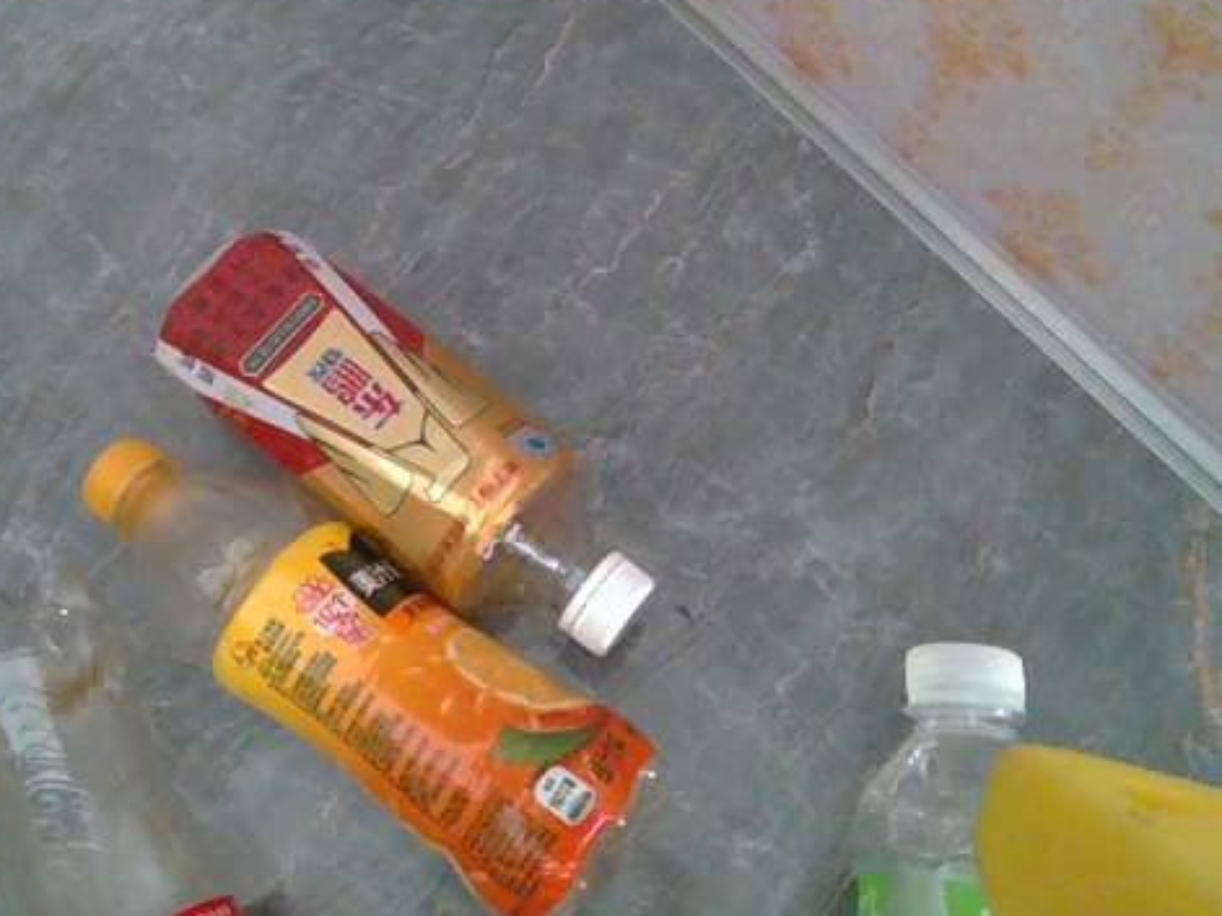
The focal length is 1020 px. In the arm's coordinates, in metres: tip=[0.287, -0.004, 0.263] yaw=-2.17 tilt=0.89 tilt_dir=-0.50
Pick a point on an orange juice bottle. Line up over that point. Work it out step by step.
Orange juice bottle: at (504, 769)
Spot straight below the gripper: (565, 845)
Gap right in the picture ≈ -0.016 m
Gap up in the picture ≈ 0.018 m
Picture right, in the arm's axes = (cos(yaw), sin(yaw)) = (cos(-2.17), sin(-2.17)) = (-0.564, -0.826)
Picture up, in the arm's axes = (-sin(yaw), cos(yaw)) = (0.826, -0.564)
Move = gap right × picture right + gap up × picture up = -0.016 × (-0.564, -0.826) + 0.018 × (0.826, -0.564) = (0.024, 0.003) m
New position = tip + move = (0.287, -0.004) + (0.024, 0.003) = (0.311, -0.001) m
Length of the move = √(0.024² + 0.003²) = 0.024 m
Lined up before the move (within 0.02 m)? 0.024 ≥ 0.02, so no
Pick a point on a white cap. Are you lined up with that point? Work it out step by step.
White cap: at (598, 613)
Spot straight below the gripper: (565, 845)
Gap right in the picture ≈ 0.011 m
Gap up in the picture ≈ 0.065 m
Picture right, in the arm's axes = (cos(yaw), sin(yaw)) = (cos(-2.17), sin(-2.17)) = (-0.564, -0.826)
Picture up, in the arm's axes = (-sin(yaw), cos(yaw)) = (0.826, -0.564)
Move = gap right × picture right + gap up × picture up = 0.011 × (-0.564, -0.826) + 0.065 × (0.826, -0.564) = (0.047, -0.046) m
New position = tip + move = (0.287, -0.004) + (0.047, -0.046) = (0.334, -0.050) m
Length of the move = √(0.047² + (-0.046)²) = 0.066 m
Lined up (within 0.02 m)? 0.066 ≥ 0.02, so no
